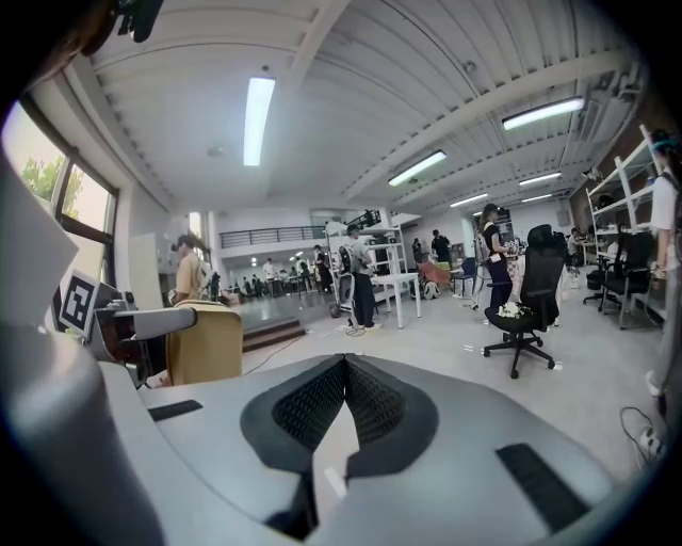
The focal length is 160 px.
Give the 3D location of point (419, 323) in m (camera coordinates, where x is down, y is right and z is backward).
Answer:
(0.723, 1.131, -2.271)

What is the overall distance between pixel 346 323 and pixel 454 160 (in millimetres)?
3992

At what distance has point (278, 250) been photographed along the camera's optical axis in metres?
4.64

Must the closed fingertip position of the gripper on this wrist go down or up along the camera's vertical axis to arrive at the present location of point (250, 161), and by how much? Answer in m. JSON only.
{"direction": "up", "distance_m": 1.411}

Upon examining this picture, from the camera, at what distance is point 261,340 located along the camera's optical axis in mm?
2364

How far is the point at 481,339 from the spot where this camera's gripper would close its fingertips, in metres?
2.10

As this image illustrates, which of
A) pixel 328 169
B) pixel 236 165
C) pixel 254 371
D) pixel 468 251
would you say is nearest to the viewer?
pixel 254 371

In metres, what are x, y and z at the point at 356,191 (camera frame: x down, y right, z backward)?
(-1.891, 0.268, -3.377)

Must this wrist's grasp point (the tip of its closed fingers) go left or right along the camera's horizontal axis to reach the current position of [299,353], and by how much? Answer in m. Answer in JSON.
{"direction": "left", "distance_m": 0.590}

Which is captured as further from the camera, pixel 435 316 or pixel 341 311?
pixel 341 311

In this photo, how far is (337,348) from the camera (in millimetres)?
2020

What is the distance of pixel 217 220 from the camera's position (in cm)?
403.6

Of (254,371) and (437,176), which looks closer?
(254,371)

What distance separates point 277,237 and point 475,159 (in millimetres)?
5463

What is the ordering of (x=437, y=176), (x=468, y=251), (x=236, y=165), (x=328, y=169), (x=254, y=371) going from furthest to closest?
(x=468, y=251) > (x=437, y=176) > (x=328, y=169) > (x=236, y=165) > (x=254, y=371)

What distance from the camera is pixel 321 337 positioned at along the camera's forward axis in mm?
2445

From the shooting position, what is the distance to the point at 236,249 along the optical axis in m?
4.25

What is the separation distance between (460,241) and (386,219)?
98.91 inches

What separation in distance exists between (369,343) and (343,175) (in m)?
3.07

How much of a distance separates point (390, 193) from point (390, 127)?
7.891ft

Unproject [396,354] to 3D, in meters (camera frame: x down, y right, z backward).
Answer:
(0.856, 0.570, -1.616)

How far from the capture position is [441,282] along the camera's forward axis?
11.374 feet

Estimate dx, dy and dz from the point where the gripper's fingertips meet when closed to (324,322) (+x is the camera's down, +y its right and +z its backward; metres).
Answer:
(0.882, -0.393, -3.045)

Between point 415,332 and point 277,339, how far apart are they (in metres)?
2.11

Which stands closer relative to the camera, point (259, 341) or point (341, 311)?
point (259, 341)

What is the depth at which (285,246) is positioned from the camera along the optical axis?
4.71 meters

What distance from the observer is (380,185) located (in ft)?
11.67
